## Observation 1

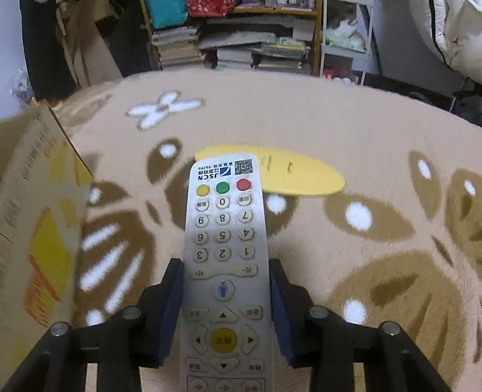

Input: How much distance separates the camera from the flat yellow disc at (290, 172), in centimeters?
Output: 22.2
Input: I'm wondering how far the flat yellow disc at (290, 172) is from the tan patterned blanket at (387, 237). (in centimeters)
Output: 10.6
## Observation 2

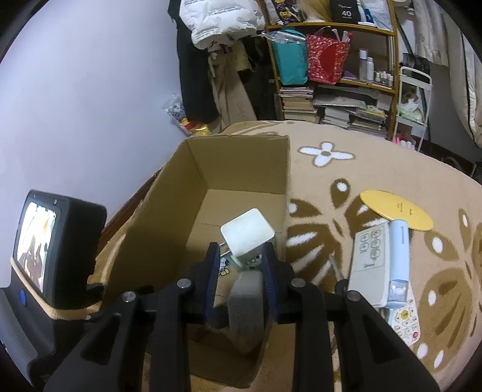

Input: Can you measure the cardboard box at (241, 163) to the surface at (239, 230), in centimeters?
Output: 10.0
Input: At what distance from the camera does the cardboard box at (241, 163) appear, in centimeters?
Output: 25.7
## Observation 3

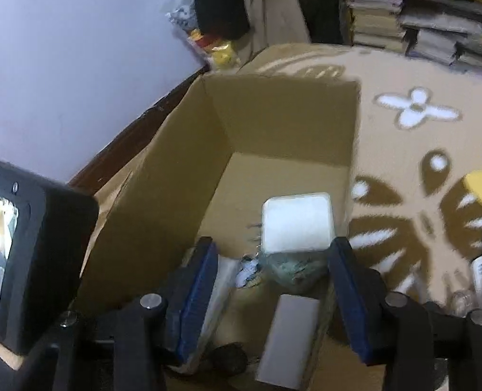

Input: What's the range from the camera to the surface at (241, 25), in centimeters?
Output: 93.1
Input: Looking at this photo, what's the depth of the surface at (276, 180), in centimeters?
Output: 29.6
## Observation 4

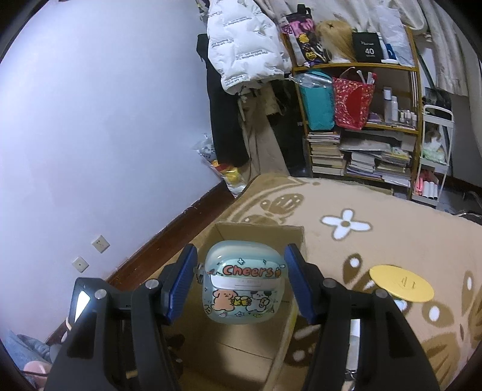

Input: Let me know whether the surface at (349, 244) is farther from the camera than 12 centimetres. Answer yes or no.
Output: yes
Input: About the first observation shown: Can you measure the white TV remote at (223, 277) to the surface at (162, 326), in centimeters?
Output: 4.3
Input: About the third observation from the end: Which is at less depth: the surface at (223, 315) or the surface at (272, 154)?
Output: surface at (223, 315)
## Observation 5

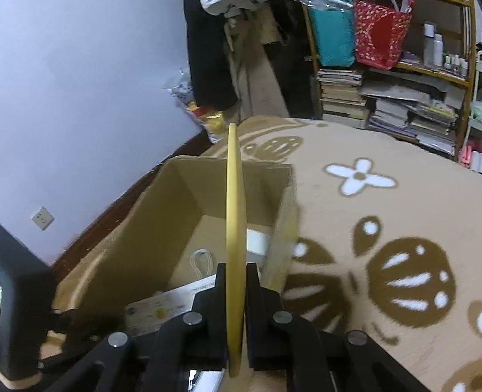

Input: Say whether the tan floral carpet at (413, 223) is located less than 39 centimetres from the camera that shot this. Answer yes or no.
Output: yes
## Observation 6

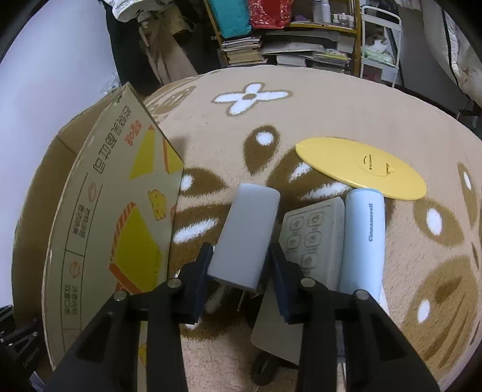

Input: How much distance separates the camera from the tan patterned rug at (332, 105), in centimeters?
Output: 19.4
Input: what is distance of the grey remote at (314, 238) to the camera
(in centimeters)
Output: 10.6
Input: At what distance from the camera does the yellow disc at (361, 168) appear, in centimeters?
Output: 13.8
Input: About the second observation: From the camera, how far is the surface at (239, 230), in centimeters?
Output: 20.4
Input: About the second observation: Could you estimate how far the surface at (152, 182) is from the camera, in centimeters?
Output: 110.3
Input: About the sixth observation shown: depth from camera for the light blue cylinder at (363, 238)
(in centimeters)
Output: 8.8
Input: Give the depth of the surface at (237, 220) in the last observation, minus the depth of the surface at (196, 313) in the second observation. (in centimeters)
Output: 5.1
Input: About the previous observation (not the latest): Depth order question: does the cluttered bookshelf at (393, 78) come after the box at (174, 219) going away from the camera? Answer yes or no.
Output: yes
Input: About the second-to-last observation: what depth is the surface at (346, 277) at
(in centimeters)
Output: 23.2
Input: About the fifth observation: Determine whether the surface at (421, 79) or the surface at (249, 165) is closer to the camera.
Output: surface at (249, 165)
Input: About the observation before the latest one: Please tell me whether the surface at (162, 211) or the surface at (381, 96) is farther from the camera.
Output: surface at (381, 96)
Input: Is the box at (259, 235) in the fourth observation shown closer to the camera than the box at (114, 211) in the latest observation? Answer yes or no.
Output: no
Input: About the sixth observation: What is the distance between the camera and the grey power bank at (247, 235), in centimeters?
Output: 10.7
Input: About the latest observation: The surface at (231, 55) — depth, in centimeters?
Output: 72.6
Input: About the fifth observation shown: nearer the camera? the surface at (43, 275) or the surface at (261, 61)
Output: surface at (43, 275)
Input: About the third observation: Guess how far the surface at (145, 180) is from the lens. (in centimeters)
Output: 20.8
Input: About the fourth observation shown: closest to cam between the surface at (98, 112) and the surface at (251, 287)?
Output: surface at (251, 287)
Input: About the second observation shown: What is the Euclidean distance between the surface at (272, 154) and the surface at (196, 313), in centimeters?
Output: 20.5
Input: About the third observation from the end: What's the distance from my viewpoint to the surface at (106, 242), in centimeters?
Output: 85.9
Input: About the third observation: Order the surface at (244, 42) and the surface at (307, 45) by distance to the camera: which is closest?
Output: surface at (307, 45)
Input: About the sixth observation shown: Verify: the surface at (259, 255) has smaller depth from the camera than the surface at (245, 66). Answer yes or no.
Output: yes
